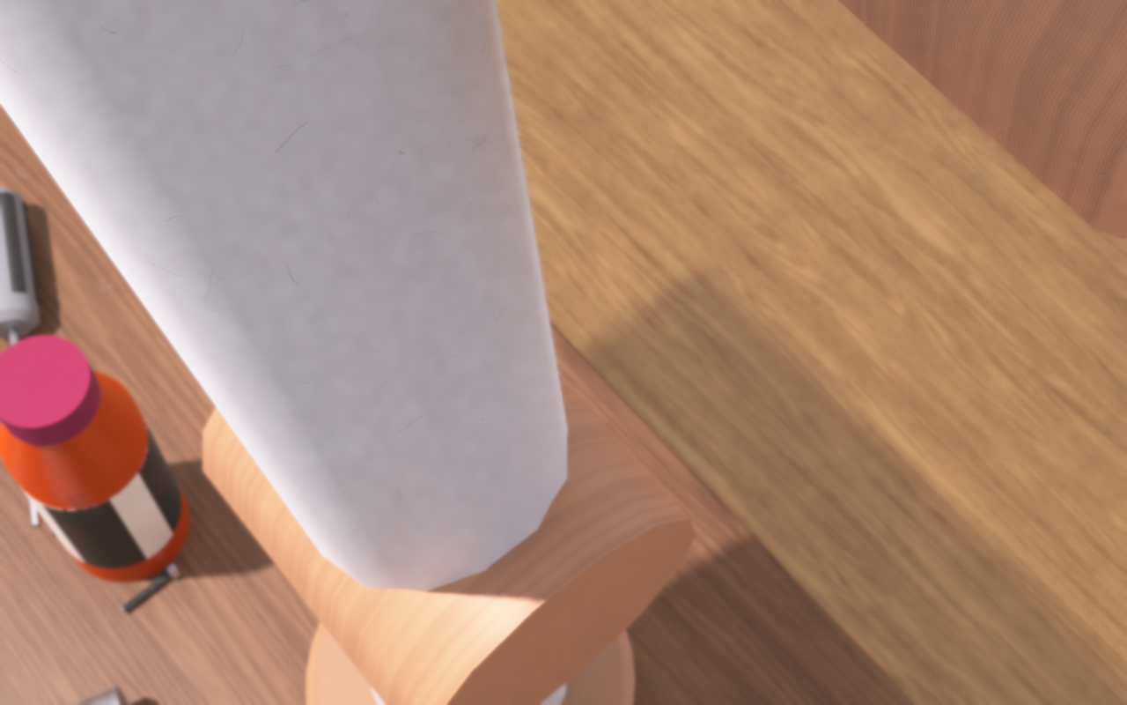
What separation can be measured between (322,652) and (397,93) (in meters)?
0.365

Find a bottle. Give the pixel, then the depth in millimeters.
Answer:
[88, 461], 486 millimeters

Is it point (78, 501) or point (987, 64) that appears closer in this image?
point (987, 64)

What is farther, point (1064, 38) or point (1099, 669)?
point (1099, 669)

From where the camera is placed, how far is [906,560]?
4.985 ft

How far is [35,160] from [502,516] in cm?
39.8

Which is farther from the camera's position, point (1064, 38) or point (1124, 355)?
point (1124, 355)

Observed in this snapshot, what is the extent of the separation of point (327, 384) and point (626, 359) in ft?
4.530

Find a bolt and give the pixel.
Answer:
(169, 573)

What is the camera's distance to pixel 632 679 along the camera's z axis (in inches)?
20.43

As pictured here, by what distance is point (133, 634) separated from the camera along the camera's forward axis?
556 millimetres

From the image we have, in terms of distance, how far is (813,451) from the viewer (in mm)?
1569

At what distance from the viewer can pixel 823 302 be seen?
1645mm

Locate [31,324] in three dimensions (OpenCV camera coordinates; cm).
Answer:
(-19.8, -1.0, 59.8)

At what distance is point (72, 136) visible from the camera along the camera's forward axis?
0.174 m

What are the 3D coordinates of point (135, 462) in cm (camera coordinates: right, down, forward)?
(-13.4, 3.4, 50.3)

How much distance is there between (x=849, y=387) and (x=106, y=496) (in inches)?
46.48

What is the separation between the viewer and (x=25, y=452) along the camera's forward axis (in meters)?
0.481

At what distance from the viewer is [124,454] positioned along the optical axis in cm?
49.5
